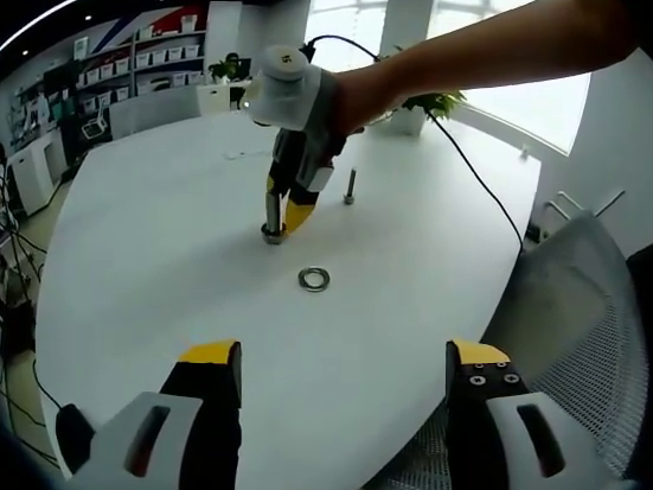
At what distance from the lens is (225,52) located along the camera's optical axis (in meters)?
3.318

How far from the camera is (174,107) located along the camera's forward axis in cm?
85.5

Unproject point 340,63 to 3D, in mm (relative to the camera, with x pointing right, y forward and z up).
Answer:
(171, 2795, 2489)

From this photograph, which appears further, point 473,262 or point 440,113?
point 440,113

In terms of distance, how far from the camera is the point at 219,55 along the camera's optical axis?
327.7 cm

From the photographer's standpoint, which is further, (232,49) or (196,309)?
(232,49)

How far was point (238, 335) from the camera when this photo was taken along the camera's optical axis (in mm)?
209

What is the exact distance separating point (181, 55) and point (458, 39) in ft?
15.940

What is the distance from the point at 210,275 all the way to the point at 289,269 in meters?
0.092

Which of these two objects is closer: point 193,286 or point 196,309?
point 196,309

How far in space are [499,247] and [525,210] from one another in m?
0.281

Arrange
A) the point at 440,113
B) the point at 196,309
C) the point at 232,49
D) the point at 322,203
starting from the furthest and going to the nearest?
1. the point at 232,49
2. the point at 440,113
3. the point at 322,203
4. the point at 196,309

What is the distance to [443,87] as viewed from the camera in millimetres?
196

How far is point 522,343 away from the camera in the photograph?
8.30 inches

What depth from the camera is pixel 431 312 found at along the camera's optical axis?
249mm

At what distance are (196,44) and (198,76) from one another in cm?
65.1

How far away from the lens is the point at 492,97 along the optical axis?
1671 mm

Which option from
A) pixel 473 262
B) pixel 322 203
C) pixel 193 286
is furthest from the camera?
pixel 322 203

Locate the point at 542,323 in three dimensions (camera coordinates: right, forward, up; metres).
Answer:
(0.280, 0.225, -0.107)

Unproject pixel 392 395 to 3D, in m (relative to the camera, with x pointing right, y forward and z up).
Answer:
(0.054, 0.178, -0.127)

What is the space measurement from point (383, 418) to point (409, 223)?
291 millimetres

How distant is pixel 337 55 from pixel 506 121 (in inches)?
95.05

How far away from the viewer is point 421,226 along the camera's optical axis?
0.379m
